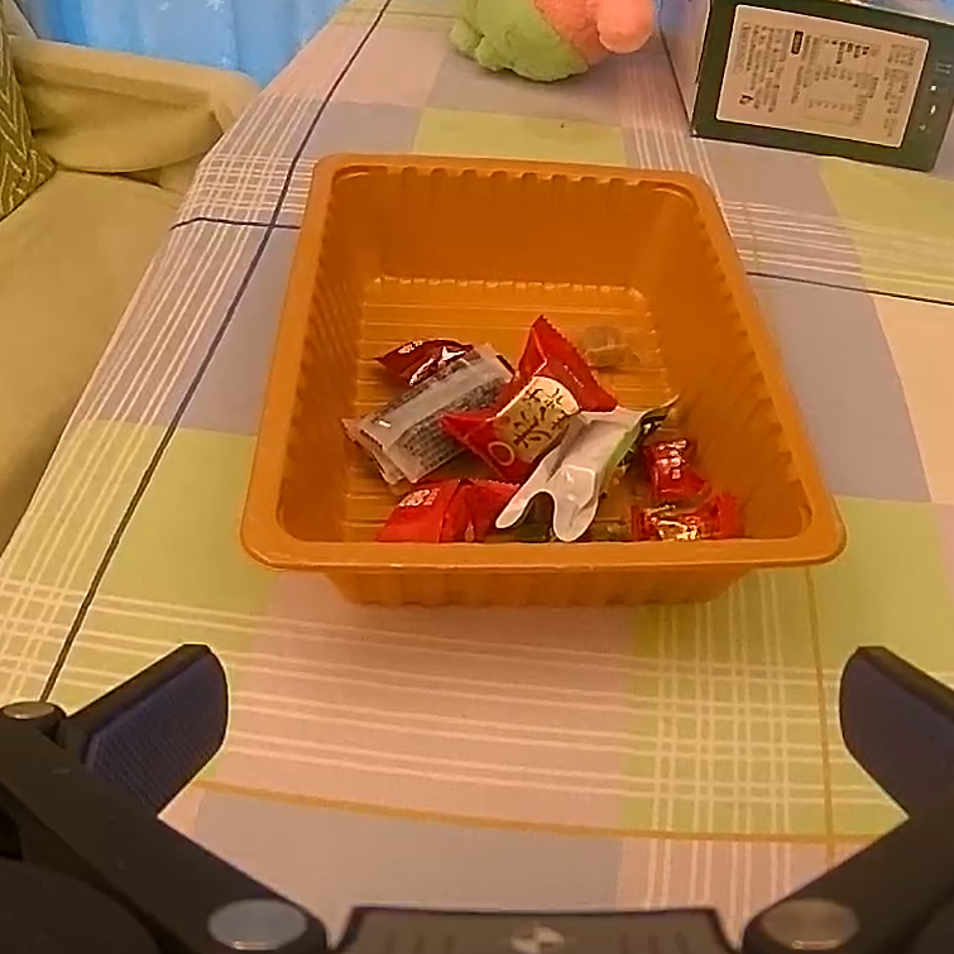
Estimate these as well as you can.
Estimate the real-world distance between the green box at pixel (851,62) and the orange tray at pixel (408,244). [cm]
37.1 centimeters

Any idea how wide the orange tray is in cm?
21.4 centimeters

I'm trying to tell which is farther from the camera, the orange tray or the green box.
The green box

